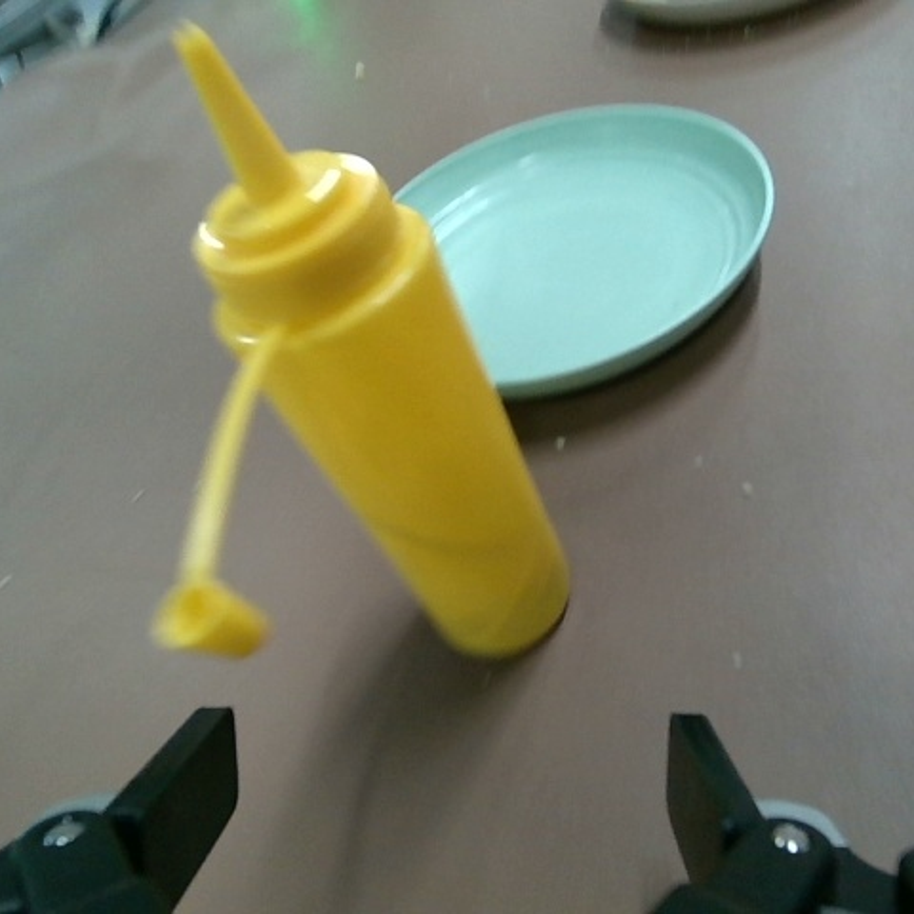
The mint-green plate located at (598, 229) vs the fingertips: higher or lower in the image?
Higher.
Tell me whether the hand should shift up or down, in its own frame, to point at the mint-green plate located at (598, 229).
Up.
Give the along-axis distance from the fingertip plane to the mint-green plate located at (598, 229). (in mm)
205 millimeters forward.
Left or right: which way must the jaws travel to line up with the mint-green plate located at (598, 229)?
Right.
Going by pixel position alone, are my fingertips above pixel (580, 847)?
Yes.
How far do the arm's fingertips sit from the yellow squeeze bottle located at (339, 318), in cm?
Approximately 9.3 centimeters.
